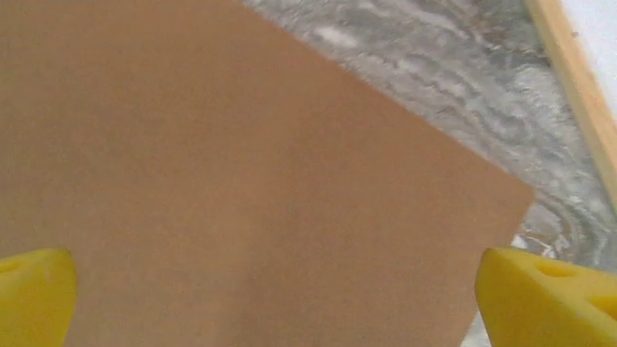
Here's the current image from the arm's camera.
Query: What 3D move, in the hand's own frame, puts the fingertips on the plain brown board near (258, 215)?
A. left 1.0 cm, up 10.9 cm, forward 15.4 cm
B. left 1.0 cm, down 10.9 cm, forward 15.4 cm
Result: B.
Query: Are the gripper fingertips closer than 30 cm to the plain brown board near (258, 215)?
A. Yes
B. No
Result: A.
